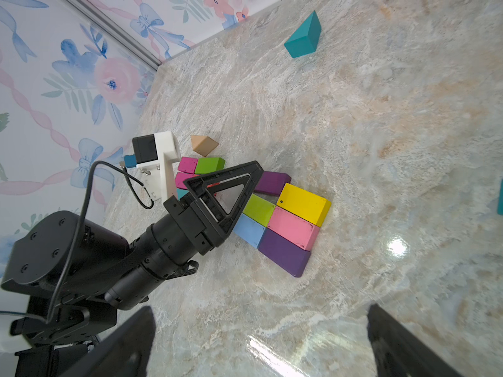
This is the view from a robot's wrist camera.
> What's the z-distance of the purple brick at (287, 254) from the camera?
254mm
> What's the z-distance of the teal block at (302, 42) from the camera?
326mm
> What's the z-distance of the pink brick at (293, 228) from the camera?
259mm
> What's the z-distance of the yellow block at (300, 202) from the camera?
262mm
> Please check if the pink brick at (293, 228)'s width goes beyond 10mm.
yes
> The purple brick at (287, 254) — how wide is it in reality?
28mm
